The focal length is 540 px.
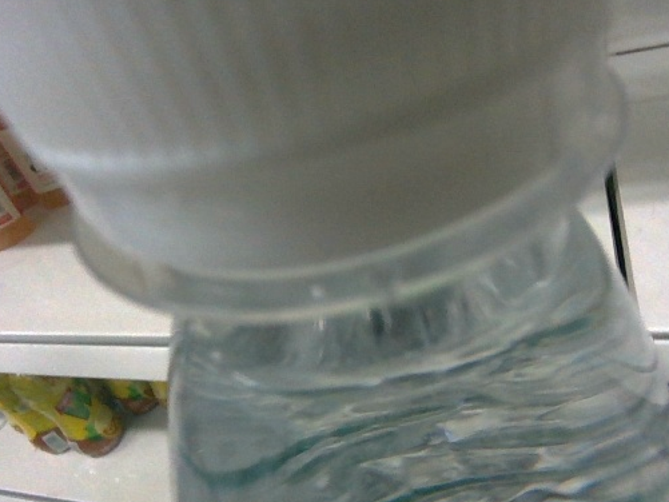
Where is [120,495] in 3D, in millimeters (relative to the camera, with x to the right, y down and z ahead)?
(-267, 308, 672)

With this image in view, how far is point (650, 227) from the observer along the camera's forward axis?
332 mm

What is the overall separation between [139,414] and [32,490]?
0.160 m

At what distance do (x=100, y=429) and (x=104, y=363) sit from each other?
377 millimetres

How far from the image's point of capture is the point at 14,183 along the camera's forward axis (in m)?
0.660

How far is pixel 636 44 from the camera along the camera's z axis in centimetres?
47.4

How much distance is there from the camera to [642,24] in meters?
0.464

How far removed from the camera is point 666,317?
26.5cm

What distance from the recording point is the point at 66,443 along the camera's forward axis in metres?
0.764

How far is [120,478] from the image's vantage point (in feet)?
2.283

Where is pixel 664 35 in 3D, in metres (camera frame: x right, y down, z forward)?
(0.295, -0.194, 0.463)

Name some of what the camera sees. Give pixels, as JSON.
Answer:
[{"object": "water bottle", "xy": [434, 439]}]

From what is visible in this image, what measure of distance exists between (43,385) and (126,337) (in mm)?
371

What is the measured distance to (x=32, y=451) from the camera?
31.27 inches
